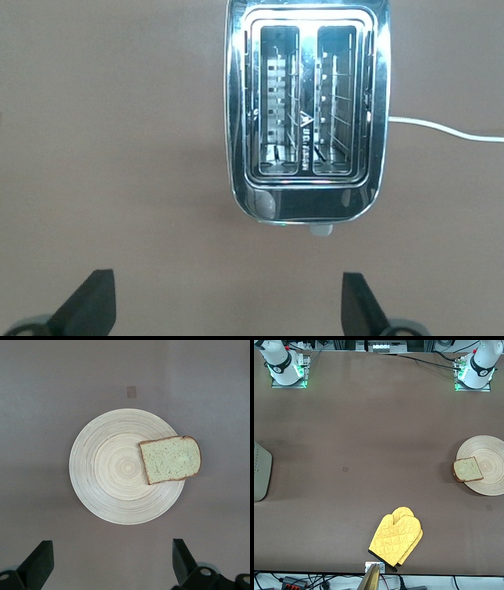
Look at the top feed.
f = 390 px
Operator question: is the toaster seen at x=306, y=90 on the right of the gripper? Yes
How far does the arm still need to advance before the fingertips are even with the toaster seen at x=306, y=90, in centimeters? 21.4 centimeters forward.
